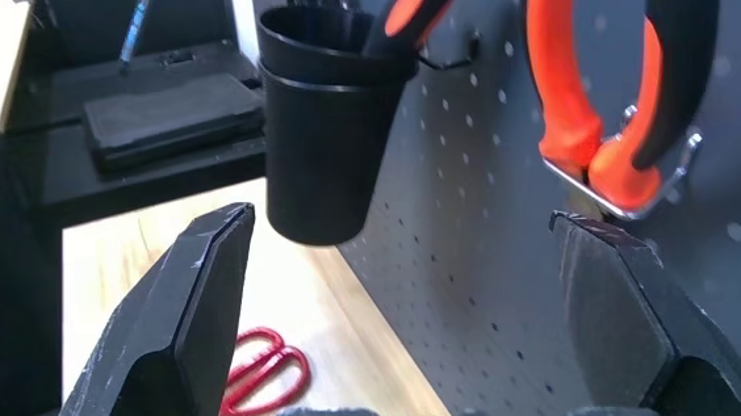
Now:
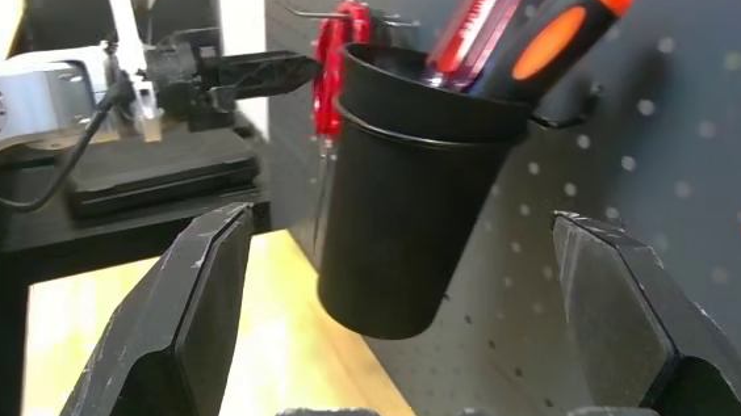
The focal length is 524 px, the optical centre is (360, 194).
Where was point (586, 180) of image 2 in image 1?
[478, 112]
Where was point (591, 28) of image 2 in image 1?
out of view
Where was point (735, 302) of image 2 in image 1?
[571, 205]
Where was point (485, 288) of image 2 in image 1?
[424, 210]
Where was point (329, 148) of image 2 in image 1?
hidden
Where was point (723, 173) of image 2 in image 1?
hidden
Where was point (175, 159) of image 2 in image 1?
[187, 113]
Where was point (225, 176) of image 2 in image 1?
[235, 126]
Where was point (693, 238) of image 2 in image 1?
hidden
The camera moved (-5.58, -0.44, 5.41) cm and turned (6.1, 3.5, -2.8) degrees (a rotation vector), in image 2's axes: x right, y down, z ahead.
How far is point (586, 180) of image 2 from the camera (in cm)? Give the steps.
Match in image 1: (478, 112)
Lens distortion: small
Corrected for the turn = (478, 112) rotated by (-6.1, -3.5, 2.8) degrees = (446, 174)
Shift in x = 446 − 586 = -140 px
Pixels from centre = 446 − 360 = 86 px
Depth = (focal length × move right − pixels from centre × move ahead) ÷ shift = (524 × (-5.58) − 86 × 5.41) ÷ (-140) = (-2923.92 − 465.26) ÷ (-140) = -3389.18 ÷ (-140) = 24.2 cm
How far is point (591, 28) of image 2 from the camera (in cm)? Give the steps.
Match in image 1: out of view, so can't triangulate
Depth ≈ 17.9 cm
